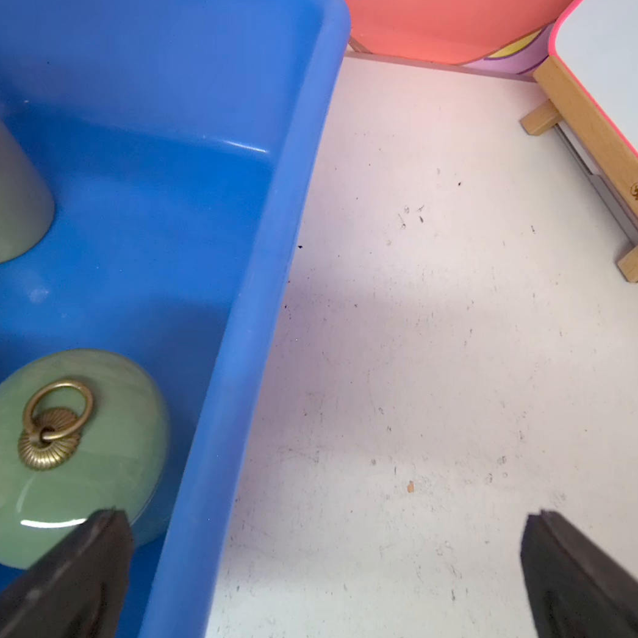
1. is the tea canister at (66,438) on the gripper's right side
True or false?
False.
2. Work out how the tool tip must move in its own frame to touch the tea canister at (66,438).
10.6 cm left, 2.8 cm down, 5.8 cm forward.
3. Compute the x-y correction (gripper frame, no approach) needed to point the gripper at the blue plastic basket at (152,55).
13.9 cm left, 10.5 cm up.
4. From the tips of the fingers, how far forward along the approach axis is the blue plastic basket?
About 28.6 cm.
